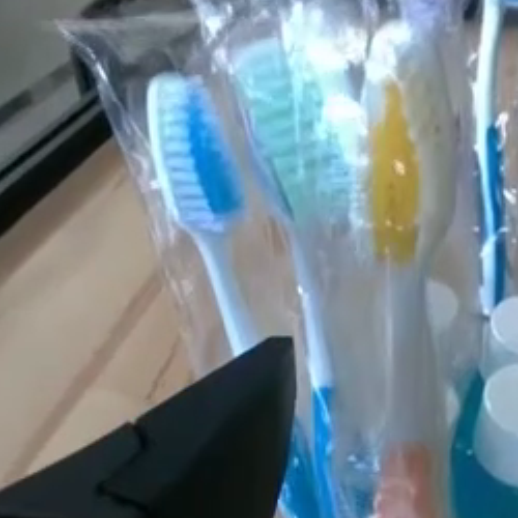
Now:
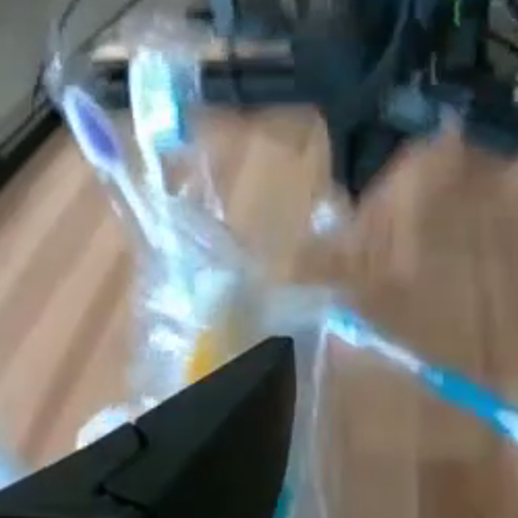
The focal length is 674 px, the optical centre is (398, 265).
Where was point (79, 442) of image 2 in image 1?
[297, 320]
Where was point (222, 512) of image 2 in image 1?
on the gripper
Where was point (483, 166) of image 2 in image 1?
out of view
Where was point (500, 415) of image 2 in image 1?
out of view
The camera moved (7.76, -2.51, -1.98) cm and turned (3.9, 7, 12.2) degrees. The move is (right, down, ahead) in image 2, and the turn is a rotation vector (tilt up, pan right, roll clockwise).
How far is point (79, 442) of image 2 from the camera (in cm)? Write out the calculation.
Same point in image 1: (297, 320)
Lens distortion: small
Without the rotation = (297, 320) rotated by (-3.9, -7, -12.2) degrees = (230, 398)
Disparity in x = 230 - 79 = 151 px
Pixels from centre = 230 - 398 = -168 px
Depth = (focal length × move right - pixels from centre × move ahead) / disparity = (674 × 7.76 - (-168) × (-1.98)) / 151 = (5230.24 - 332.64) / 151 = 4897.6 / 151 = 32.4 cm
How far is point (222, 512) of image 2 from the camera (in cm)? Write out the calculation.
Same point in image 1: it moves with the camera, so can't triangulate
Depth ≈ 7.5 cm
